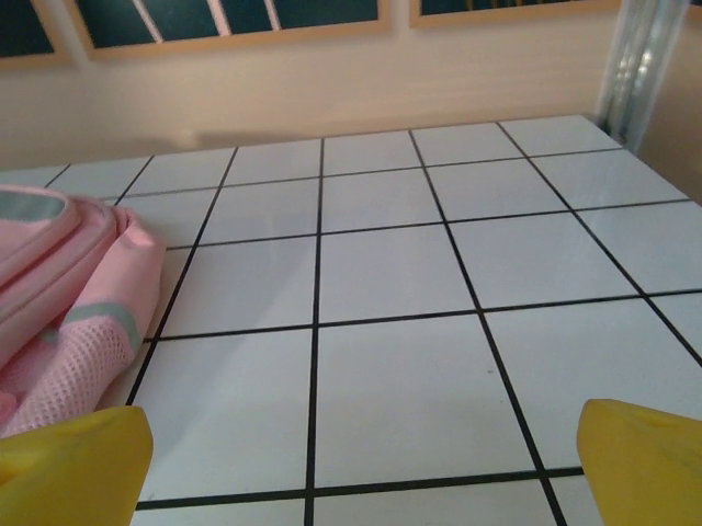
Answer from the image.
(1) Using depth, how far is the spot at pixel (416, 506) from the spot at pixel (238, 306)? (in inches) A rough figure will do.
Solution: About 7 in.
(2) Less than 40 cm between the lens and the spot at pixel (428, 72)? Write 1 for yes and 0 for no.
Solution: 0
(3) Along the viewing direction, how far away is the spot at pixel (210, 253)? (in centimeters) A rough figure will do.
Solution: Its depth is about 34 cm.
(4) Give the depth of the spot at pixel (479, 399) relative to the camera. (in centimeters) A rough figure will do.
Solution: It's about 22 cm away.
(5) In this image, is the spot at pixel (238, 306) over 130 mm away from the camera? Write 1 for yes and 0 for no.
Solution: 1
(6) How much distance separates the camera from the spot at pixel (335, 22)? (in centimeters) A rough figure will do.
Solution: Approximately 45 cm.
